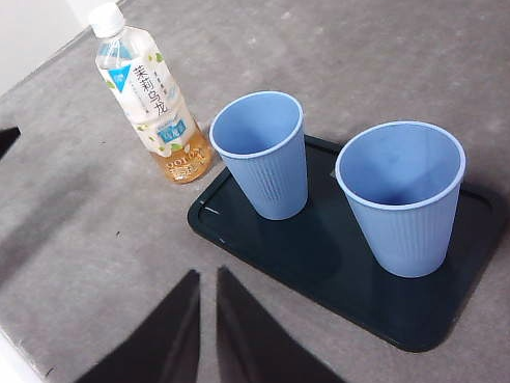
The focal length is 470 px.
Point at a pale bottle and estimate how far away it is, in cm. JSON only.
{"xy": [148, 100], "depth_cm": 44.5}
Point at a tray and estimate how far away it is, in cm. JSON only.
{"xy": [323, 272], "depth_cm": 40.2}
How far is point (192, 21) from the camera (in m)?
0.790
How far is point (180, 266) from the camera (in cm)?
46.3
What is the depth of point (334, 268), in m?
0.402
